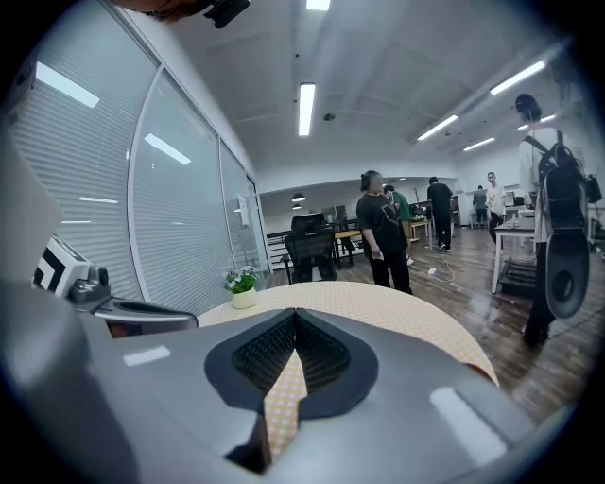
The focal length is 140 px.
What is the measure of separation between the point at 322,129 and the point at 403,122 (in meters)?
2.32

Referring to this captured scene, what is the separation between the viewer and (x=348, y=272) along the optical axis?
8.587ft

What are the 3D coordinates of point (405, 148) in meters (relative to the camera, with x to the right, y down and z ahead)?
(3.420, -2.901, 3.539)

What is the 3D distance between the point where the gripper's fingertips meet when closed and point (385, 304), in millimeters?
495

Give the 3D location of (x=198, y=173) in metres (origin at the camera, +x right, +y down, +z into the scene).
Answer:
(-0.858, -0.552, 1.000)

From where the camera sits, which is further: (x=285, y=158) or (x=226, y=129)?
(x=285, y=158)

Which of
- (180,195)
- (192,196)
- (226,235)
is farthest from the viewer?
(226,235)

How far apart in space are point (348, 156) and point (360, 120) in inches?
40.22

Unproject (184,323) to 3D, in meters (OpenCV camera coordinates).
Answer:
(-0.116, 0.086, 0.108)

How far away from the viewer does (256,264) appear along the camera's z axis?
239.6 cm

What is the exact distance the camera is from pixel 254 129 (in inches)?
107.23

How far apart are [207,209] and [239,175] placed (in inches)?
53.01

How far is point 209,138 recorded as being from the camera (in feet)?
3.90

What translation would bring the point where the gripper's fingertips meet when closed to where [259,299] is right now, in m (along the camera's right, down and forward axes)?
(-0.196, 0.257, 0.576)

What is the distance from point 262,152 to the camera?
340.4 cm

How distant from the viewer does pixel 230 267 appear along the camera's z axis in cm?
139.5

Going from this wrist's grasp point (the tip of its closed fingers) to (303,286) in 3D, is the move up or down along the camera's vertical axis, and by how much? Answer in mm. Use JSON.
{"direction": "down", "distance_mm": 210}

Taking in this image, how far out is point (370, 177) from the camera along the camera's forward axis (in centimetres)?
143.3

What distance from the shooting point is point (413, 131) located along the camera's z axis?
3.07 metres

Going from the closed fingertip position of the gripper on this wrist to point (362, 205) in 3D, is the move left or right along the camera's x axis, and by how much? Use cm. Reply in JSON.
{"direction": "right", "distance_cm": 67.1}

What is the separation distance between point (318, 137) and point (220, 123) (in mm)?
2773

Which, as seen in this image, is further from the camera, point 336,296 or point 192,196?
point 192,196

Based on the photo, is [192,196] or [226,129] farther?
[226,129]

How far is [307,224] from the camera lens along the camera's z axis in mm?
1295

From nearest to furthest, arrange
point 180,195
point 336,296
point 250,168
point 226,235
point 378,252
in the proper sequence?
point 336,296
point 180,195
point 378,252
point 226,235
point 250,168

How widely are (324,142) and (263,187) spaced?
2099 mm

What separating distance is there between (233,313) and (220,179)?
1468 millimetres
